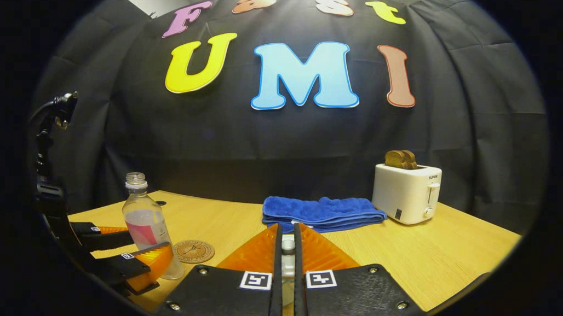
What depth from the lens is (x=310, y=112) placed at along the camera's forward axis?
1.912 ft

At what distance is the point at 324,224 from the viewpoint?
40.8 centimetres

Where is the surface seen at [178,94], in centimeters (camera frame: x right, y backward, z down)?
(-45.9, -62.8, -31.2)

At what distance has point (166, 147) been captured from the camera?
0.644 m

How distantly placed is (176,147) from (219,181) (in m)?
0.251

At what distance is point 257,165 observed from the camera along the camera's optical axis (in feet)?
2.028

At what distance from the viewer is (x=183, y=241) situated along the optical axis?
301 mm

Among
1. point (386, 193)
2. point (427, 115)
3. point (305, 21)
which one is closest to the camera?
point (386, 193)

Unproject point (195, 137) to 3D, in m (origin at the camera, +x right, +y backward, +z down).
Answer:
(-0.343, -0.632, -0.089)

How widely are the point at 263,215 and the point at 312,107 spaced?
0.433m

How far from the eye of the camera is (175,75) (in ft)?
2.004

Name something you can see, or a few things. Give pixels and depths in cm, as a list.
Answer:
- round brown coaster (194, 250): 27.6 cm

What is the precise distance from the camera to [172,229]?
1.180 feet

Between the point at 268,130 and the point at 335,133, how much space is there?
0.235m

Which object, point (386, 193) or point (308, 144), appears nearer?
point (386, 193)

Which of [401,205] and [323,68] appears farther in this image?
[323,68]

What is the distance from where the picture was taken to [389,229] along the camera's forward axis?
0.350 m

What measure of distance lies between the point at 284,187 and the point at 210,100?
479 millimetres
